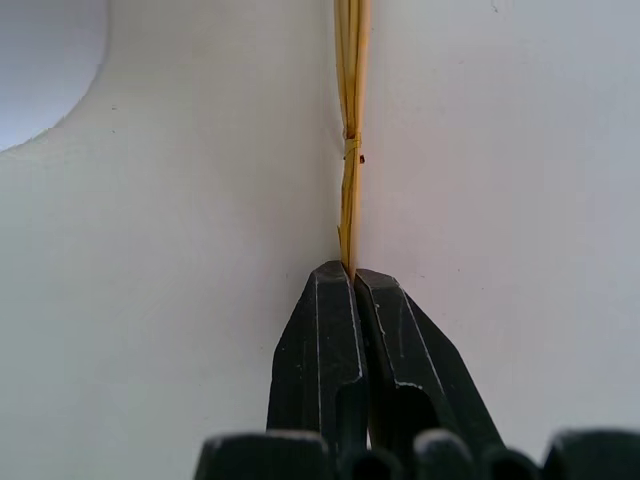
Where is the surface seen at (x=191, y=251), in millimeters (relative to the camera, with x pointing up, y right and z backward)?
(-3, -32, -103)

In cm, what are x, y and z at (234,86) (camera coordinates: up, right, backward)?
(4.0, -2.1, -10.2)

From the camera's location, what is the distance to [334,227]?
10.5cm

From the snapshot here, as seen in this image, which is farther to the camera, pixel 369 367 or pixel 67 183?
pixel 67 183

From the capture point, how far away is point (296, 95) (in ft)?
0.34

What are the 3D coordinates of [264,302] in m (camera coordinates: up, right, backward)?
(-0.017, -0.013, -0.105)

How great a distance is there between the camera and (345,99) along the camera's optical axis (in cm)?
9.7

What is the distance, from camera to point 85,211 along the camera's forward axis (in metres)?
0.10

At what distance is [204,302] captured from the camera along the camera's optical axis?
10.4 cm

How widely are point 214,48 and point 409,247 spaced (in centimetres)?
7.4

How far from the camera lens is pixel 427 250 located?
4.33 inches

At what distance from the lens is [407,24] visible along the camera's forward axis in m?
0.11

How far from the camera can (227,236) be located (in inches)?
4.09

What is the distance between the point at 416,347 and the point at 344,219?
4.5 centimetres

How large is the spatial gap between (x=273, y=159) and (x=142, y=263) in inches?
1.72

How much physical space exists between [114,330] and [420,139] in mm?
96

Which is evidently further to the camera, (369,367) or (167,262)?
(167,262)

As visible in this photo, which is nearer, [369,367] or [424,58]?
[369,367]

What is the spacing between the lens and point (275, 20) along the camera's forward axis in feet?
0.34

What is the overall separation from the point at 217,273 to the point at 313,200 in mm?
32

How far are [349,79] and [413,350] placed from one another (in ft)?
0.19
